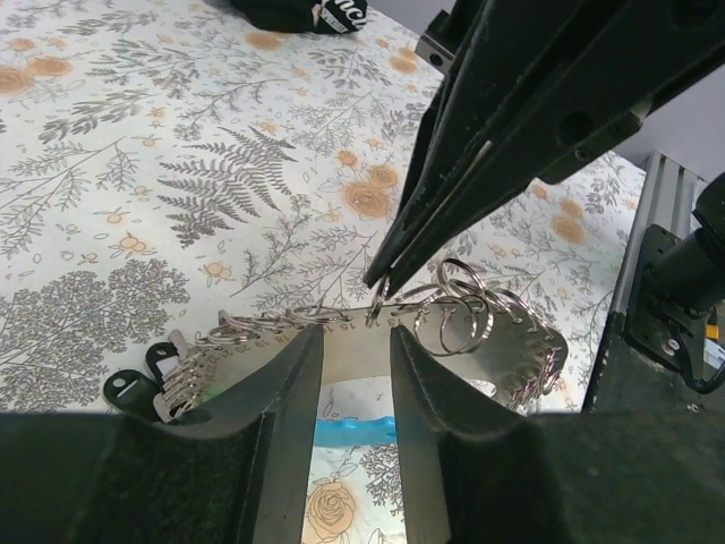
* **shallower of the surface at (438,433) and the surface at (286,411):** surface at (438,433)
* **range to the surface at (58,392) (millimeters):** 230
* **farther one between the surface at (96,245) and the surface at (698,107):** surface at (698,107)
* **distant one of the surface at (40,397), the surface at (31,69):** surface at (31,69)
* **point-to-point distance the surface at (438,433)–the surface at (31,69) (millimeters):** 469
